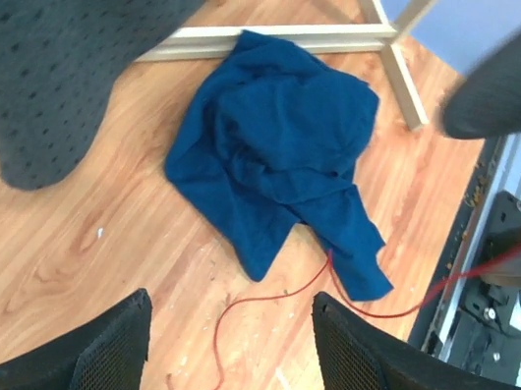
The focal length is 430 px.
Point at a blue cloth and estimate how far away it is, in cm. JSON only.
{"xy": [273, 137], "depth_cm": 45.3}
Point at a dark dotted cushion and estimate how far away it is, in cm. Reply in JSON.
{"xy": [47, 49], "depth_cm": 26.1}
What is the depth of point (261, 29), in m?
0.502
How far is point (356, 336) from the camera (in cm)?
9.7
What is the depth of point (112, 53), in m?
0.391
